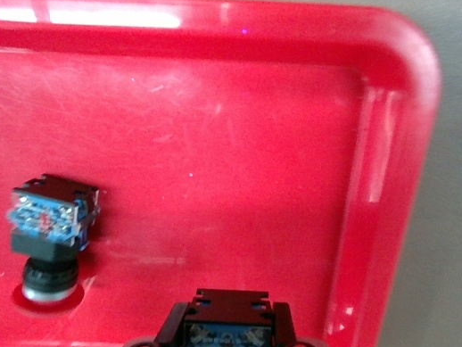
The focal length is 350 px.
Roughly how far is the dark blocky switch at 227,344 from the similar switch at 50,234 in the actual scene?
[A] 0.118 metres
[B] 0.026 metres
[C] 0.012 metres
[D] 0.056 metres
A
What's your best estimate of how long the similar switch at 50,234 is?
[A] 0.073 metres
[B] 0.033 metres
A
